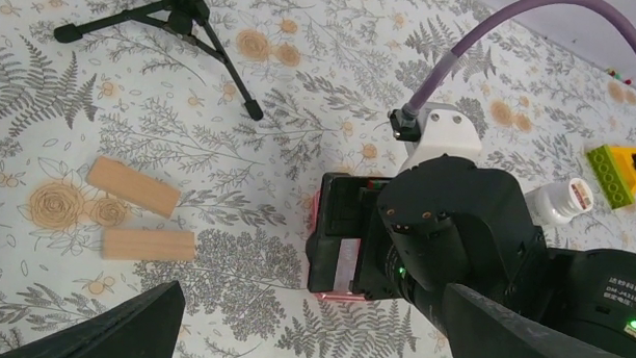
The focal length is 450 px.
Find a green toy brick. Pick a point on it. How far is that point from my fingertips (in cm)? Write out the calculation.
Where the fingertips would meet: at (310, 292), depth ≈ 14.9 cm
Green toy brick: at (601, 157), depth ≈ 66.5 cm
Ahead = object depth − fingertip depth = 66.5 − 14.9 = 51.6 cm
Right of the fingertips ≈ 42.9 cm
Down from the fingertips ≈ -13.6 cm
Straight-line distance = √(ahead² + right² + down²) = √(51.6² + 42.9² + (-13.6)²) = 68.5 cm
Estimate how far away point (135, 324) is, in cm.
11.0
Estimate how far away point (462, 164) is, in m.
0.23
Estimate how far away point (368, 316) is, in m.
0.47
